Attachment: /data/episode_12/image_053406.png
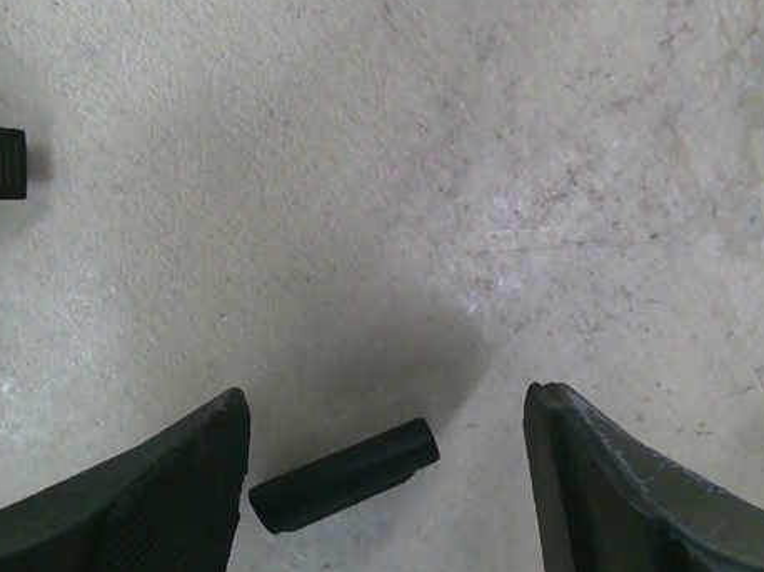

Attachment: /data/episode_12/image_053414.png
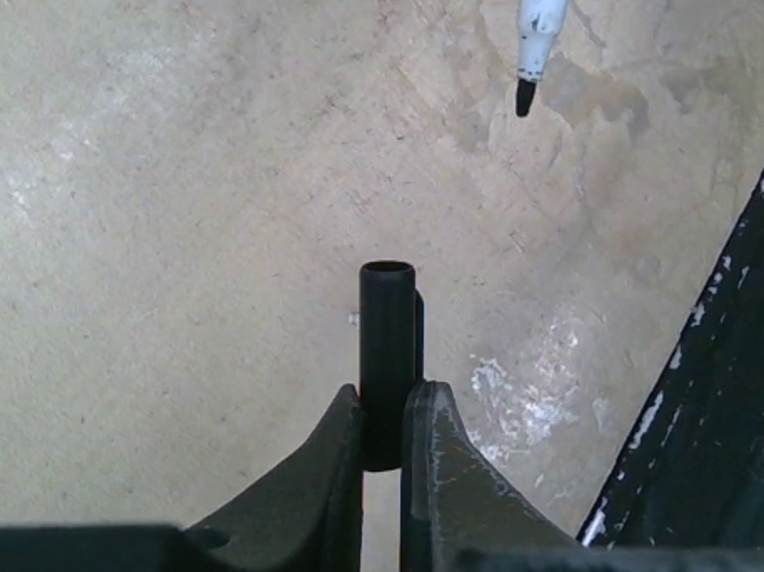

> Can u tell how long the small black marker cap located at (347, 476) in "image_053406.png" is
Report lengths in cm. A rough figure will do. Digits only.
4
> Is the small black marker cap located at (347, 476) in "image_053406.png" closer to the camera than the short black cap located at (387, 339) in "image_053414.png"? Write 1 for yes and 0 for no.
0
